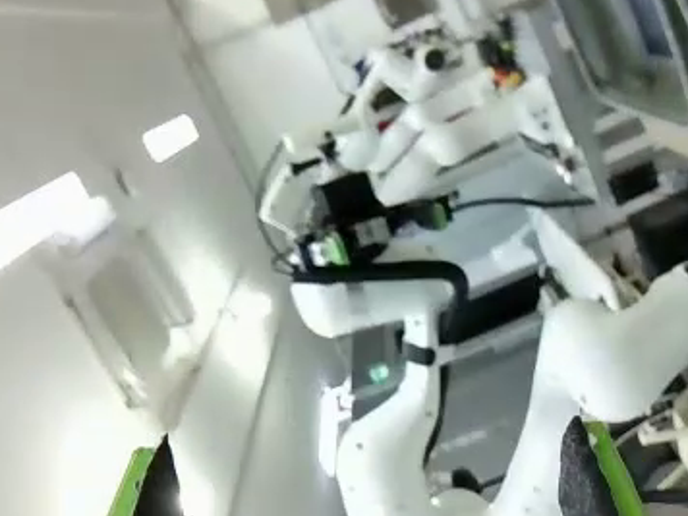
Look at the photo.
Which of the two, the surface at x=648, y=103 or the surface at x=559, y=244, is further from the camera?
1: the surface at x=559, y=244
2: the surface at x=648, y=103
Answer: 1
Is the surface at x=234, y=213 less than 2.1 m from the camera?
1: No
2: Yes
Answer: 1
Is the distance from the camera to the surface at x=4, y=491 smaller than the distance from the camera to the surface at x=120, y=18?
1: No
2: Yes
Answer: 2
Quick one: the surface at x=252, y=410 or the surface at x=120, y=445, which is farther out from the camera?
1: the surface at x=120, y=445
2: the surface at x=252, y=410
Answer: 2
Could you tell me how far apart the surface at x=252, y=410 and the surface at x=234, y=213 really are?
1: 6.9 m
2: 3.4 m
3: 1.7 m
4: 13.7 m
Answer: 3
